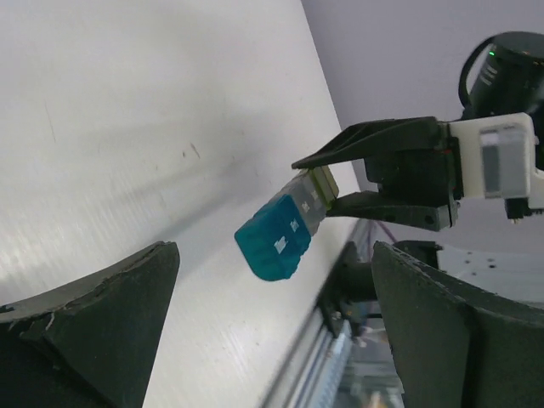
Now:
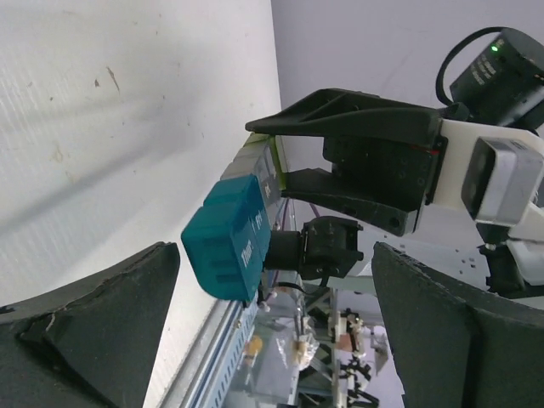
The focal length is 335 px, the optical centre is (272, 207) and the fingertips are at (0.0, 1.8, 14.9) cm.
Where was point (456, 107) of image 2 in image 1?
[465, 110]
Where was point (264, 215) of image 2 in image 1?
[301, 223]
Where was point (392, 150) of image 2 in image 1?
[414, 159]
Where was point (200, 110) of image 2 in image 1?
[265, 164]
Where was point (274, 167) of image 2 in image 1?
[314, 191]
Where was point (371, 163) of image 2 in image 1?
[404, 175]
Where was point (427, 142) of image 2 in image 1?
[436, 144]
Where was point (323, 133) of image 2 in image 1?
[353, 157]
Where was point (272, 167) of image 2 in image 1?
[312, 191]
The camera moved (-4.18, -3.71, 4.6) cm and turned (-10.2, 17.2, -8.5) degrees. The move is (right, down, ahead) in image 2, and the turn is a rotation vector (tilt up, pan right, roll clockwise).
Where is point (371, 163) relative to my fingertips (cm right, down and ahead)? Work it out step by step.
Same point in image 1: (404, 175)
Lens distortion: small
Corrected for the turn = (404, 175) rotated by (10.2, -17.2, 8.5) degrees = (307, 129)
Shift in x = 307 - 371 = -64 px
Pixels from centre = 307 - 272 = 35 px
Depth = (focal length * move right - pixels from centre * move ahead) / shift = (335 * (-4.18) - 35 * 4.6) / (-64) = (-1400.3 - 161) / (-64) = -1561.3 / (-64) = 24.4 cm
Right of the camera = (x - centre x) * depth / focal length = (371 - 272) * 24.4 / 335 = 7.2 cm
Down from the camera = (y - centre y) * depth / focal length = (163 - 207) * 24.4 / 335 = -3.2 cm
Offset = (right, down, depth) - fingertips = (7.2, -3.2, 24.4) - (0.0, 1.8, 14.9) = (7.2, -5.0, 9.5) cm
Between the fingers? no
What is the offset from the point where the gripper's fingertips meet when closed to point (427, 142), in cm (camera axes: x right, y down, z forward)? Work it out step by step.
Same point in image 1: (436, 144)
Lens distortion: small
Corrected for the turn = (436, 144) rotated by (10.2, -17.2, 8.5) degrees = (340, 106)
Shift in x = 340 - 427 = -87 px
Pixels from centre = 340 - 272 = 68 px
Depth = (focal length * move right - pixels from centre * move ahead) / shift = (335 * (-4.18) - 68 * 4.6) / (-87) = (-1400.3 - 312.8) / (-87) = -1713.1 / (-87) = 19.7 cm
Right of the camera = (x - centre x) * depth / focal length = (427 - 272) * 19.7 / 335 = 9.1 cm
Down from the camera = (y - centre y) * depth / focal length = (142 - 207) * 19.7 / 335 = -3.8 cm
Offset = (right, down, depth) - fingertips = (9.1, -3.8, 19.7) - (0.0, 1.8, 14.9) = (9.1, -5.6, 4.8) cm
Between the fingers? no
